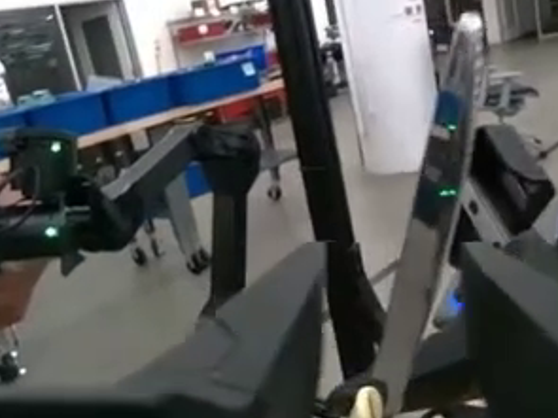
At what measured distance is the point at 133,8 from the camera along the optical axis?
5.415 meters

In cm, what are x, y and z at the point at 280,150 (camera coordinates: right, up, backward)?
(2.6, 45.3, -467.1)

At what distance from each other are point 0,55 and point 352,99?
9.335 feet

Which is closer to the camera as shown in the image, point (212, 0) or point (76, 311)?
point (76, 311)

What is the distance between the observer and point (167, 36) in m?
5.569

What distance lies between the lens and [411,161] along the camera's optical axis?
4620mm

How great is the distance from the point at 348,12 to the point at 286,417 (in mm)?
4525

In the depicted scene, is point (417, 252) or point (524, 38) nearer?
point (417, 252)

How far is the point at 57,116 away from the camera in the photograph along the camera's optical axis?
308.4 cm

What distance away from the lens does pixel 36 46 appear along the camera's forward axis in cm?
514.2

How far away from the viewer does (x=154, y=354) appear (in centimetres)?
297.3

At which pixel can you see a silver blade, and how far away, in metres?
(434,178), 0.125 metres

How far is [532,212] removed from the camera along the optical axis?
0.730 ft

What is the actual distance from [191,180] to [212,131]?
3.143 m

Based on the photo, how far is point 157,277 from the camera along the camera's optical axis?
12.527 ft

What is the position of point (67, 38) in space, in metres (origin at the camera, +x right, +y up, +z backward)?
(-1.757, 1.432, -5.198)

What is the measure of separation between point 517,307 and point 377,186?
4.527m

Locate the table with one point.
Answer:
[139,157]

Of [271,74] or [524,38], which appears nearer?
[271,74]
